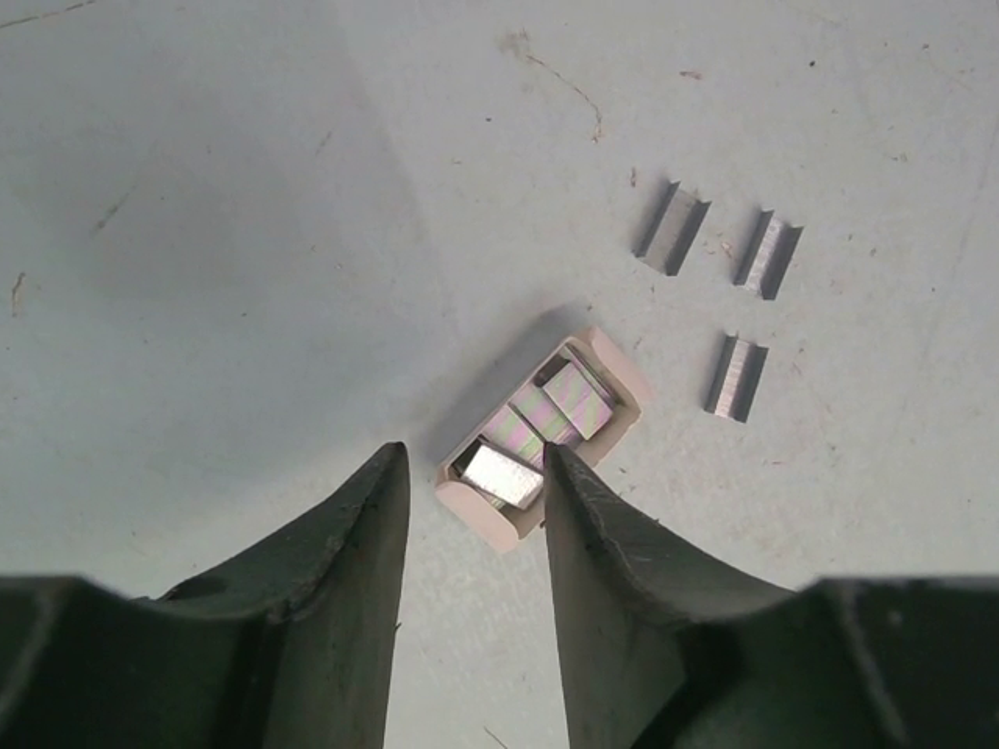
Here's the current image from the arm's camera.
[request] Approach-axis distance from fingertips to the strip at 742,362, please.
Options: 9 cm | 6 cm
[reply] 6 cm
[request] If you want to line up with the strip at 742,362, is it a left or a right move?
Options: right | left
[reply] right
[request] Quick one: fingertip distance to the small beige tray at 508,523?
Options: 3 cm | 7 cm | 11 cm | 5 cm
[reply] 5 cm
